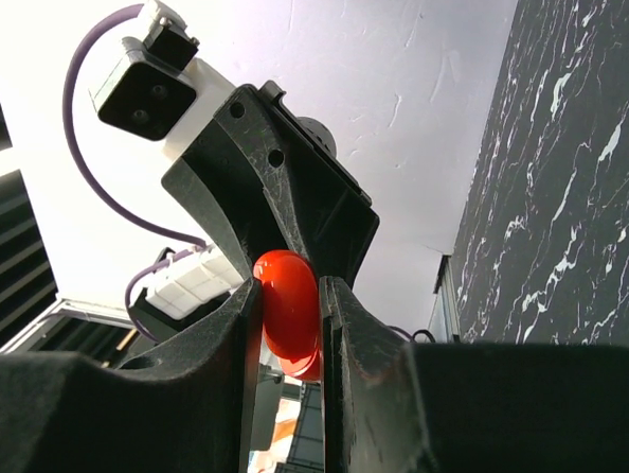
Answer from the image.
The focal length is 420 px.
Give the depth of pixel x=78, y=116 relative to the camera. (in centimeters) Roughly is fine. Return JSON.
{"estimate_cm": 80}
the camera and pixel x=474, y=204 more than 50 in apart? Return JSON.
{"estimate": false}
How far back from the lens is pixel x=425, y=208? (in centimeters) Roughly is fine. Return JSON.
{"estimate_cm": 77}
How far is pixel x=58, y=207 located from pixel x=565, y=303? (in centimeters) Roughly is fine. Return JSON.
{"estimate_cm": 99}
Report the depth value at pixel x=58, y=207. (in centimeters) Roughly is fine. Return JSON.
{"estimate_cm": 93}
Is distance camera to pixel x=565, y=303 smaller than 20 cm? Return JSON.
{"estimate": false}
